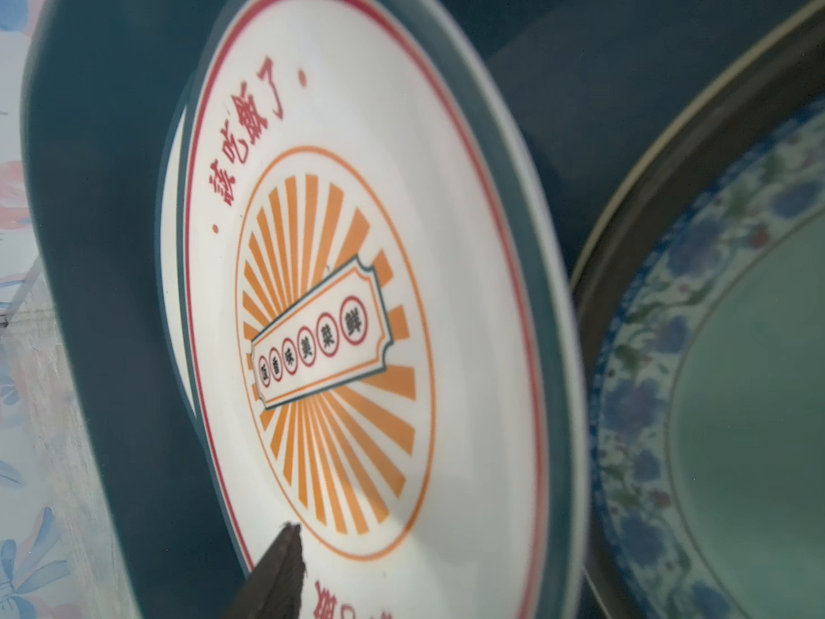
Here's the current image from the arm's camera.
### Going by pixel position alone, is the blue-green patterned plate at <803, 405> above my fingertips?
yes

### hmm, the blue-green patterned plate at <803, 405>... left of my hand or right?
right

